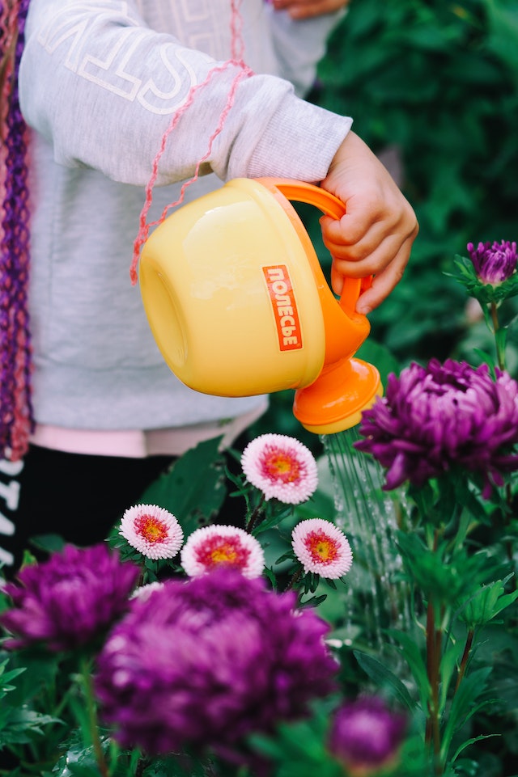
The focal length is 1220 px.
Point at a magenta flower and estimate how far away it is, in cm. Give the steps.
Location: (210, 665)
Edges: (96, 691), (324, 633)
Span in the image = sqrt((324 - 96)**2 + (691 - 633)**2) = 235 px
True span ~ 9.6 cm
Distance = focal length * true span / span in the image = 1220 * 9.6 / 235 = 49.8 cm
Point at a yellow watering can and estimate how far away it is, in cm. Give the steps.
Location: (258, 304)
Edges: (180, 209), (355, 423)
Span in the image = sqrt((355 - 180)**2 + (423 - 209)**2) = 276 px
True span ~ 16.1 cm
Distance = focal length * true span / span in the image = 1220 * 16.1 / 276 = 71.2 cm
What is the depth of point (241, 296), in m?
0.70
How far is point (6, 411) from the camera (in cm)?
92.8
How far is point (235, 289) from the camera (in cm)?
69.7
